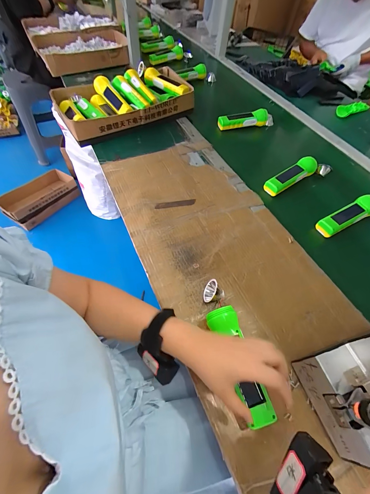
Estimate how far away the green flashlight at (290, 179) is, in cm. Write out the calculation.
Opposite edges: (264, 191), (316, 160)
Actual size ≈ 16.3 cm
Apparent size = √((316 − 264)² + (191 − 160)²) = 61 px
Focal length ≈ 220 px
Depth = focal length × actual size / apparent size = 220 × 16.3 / 61 = 58.8 cm
